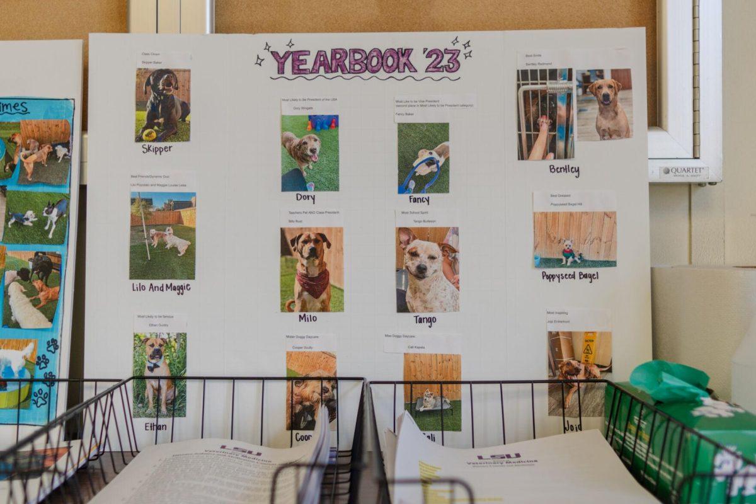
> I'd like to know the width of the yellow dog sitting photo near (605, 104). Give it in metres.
0.070m
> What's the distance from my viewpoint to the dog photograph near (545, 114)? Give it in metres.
0.817m
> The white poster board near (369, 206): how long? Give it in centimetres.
71.4cm
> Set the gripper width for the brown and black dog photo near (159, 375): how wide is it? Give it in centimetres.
6.6cm
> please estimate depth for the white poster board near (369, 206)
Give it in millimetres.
819mm
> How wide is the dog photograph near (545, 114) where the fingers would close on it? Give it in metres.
0.073m
